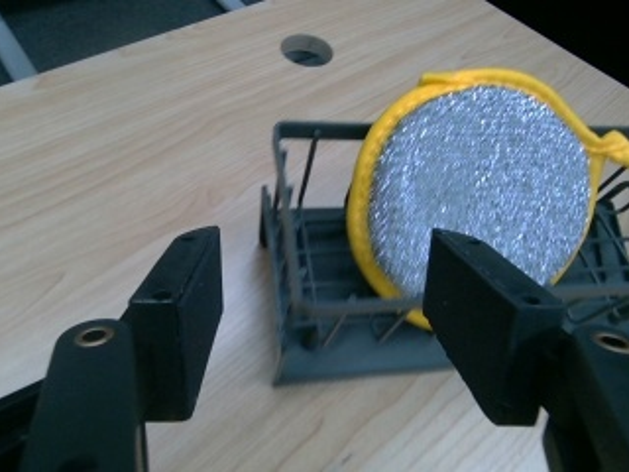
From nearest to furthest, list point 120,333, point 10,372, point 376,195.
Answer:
1. point 120,333
2. point 376,195
3. point 10,372

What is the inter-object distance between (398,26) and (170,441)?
1.411 feet

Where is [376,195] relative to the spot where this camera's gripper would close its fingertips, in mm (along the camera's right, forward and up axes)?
(25, 69, 25)

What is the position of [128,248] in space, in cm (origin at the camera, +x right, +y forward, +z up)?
(-11.6, 25.8, -0.8)

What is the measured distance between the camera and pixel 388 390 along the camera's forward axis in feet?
0.79

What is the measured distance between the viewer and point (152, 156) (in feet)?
0.99

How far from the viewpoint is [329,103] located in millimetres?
365

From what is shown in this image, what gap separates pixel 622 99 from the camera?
1.447ft

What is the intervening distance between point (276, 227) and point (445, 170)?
0.09 meters

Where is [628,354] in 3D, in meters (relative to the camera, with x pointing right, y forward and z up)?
(0.045, 0.065, -0.017)

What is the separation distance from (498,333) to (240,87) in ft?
1.08

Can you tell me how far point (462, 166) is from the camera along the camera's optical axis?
7.41 inches

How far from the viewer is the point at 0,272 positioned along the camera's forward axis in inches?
9.21

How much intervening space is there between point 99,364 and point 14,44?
1535mm

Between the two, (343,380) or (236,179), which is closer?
(343,380)

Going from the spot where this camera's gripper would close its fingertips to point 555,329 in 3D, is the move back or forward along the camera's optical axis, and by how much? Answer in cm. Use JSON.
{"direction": "back", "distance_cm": 4.1}

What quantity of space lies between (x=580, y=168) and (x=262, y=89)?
24.8 centimetres

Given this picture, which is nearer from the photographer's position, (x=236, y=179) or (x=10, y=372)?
(x=10, y=372)

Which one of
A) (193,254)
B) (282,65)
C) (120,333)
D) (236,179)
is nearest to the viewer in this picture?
(120,333)

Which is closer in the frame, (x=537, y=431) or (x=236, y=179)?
(x=537, y=431)

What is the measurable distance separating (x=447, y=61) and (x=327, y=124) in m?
0.29

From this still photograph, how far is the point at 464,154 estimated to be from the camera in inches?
7.39

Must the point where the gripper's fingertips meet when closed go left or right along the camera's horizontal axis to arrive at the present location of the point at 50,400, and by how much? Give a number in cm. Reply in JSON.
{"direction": "left", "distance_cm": 3.5}

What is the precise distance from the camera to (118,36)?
135.0 cm

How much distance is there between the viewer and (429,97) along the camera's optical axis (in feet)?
0.62

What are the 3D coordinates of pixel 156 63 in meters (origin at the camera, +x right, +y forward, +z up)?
(-0.135, 0.354, 0.147)

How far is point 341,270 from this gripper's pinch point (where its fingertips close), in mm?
124
